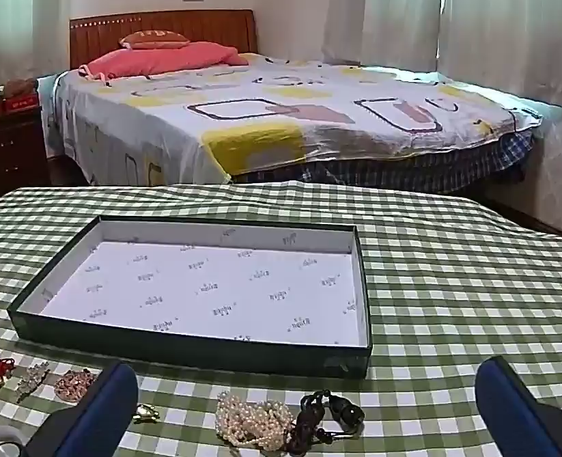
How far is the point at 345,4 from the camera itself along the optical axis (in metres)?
2.088

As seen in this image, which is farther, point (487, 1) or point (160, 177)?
point (487, 1)

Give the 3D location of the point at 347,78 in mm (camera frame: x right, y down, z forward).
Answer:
(289, -674, 1775)

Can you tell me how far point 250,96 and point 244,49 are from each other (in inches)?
79.77

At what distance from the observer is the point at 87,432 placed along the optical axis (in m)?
0.077

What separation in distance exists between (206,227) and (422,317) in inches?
10.72

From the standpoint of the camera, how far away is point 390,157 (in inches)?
40.25

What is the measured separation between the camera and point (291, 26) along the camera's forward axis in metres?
2.643

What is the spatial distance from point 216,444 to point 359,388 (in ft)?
0.396

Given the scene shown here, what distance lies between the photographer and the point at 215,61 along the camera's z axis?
231.6 centimetres

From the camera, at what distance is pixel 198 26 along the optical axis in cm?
269.5

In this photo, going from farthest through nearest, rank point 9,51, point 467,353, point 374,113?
point 9,51, point 374,113, point 467,353

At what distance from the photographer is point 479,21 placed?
1512 millimetres

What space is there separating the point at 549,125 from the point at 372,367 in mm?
1636

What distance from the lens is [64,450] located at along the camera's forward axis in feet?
0.221

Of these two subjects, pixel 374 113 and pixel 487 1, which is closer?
pixel 374 113

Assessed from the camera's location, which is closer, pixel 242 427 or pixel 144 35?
pixel 242 427

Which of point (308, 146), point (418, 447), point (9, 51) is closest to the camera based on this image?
point (418, 447)

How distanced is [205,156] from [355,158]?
1.223 feet

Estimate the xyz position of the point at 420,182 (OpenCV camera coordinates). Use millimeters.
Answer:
(397, -135, 1145)

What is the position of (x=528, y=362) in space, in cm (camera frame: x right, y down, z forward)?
(22.7, 12.2, 32.3)

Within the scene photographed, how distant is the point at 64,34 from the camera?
209.6 centimetres

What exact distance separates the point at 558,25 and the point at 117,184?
1.727 m
